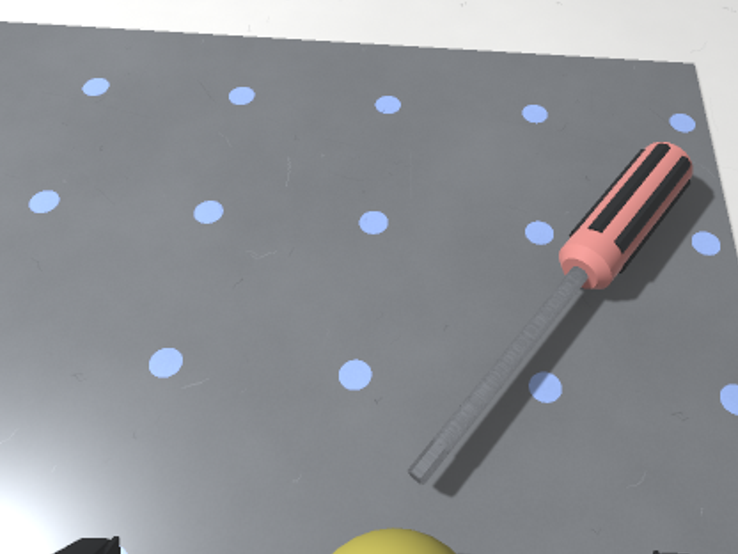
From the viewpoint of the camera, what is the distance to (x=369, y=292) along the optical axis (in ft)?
0.648

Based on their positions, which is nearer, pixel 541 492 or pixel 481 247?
pixel 541 492

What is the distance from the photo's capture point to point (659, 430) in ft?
0.553

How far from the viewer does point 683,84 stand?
0.241 meters

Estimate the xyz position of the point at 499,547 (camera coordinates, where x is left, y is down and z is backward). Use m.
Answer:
(-0.033, 0.069, -0.155)

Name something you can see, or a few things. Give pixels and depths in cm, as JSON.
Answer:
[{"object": "screwdriver", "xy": [582, 267], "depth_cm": 18.3}]

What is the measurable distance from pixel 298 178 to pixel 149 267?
5.7 cm

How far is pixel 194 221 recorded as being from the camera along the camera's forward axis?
0.215 metres

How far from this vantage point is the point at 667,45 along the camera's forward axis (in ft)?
0.838

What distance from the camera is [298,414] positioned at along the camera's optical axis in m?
0.177

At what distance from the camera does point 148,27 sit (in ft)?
0.890

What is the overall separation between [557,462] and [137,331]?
128 millimetres

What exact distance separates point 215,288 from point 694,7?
9.11 inches

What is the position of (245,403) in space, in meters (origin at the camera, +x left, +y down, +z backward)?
(0.034, 0.036, -0.180)

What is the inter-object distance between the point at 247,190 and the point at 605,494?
148 mm

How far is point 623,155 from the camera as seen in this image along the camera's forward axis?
0.223 metres
